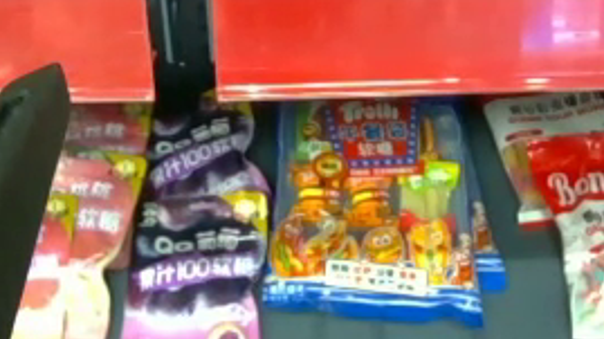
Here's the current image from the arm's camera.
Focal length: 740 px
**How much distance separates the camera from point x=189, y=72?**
8.9 inches

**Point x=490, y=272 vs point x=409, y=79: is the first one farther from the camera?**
yep

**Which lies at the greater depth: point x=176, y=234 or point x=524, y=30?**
point x=176, y=234

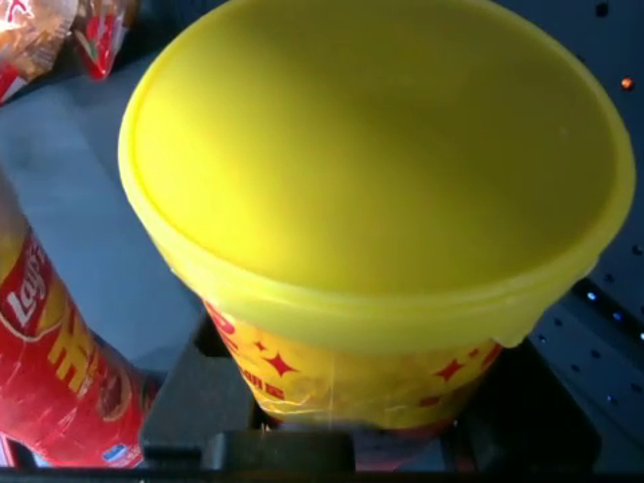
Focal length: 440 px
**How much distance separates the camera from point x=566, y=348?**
11.1 inches

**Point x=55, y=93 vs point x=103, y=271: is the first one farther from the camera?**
yep

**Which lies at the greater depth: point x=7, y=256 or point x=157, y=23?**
point x=157, y=23

